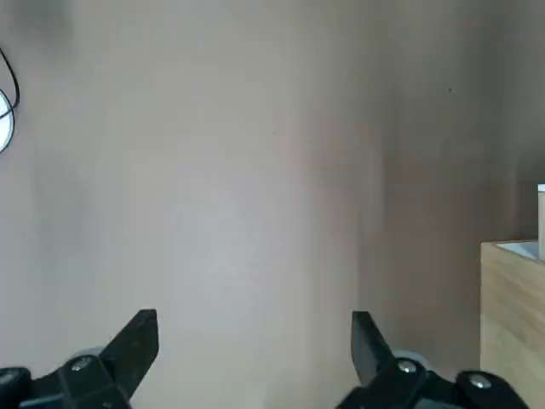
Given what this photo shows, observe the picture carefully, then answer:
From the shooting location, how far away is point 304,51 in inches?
21.19

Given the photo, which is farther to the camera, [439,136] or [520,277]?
[439,136]

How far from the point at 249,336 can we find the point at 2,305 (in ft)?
1.53

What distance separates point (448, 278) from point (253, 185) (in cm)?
38.1

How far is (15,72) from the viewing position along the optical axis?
0.56 metres

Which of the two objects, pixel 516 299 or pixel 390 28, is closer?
pixel 516 299

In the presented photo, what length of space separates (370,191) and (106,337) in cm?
55.3

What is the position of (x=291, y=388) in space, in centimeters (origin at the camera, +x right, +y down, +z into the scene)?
(3.3, 33.8, 61.8)

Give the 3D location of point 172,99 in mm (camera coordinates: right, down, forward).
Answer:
(-171, -185, 555)

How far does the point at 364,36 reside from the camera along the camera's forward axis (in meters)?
0.53

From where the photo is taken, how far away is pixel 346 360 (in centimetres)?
60.7

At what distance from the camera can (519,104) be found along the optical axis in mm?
540

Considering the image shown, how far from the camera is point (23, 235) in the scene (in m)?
0.59

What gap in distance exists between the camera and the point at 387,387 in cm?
8.6

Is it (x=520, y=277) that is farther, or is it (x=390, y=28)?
(x=390, y=28)

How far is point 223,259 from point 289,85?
0.32 m

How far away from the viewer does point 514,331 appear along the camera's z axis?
19.72 inches
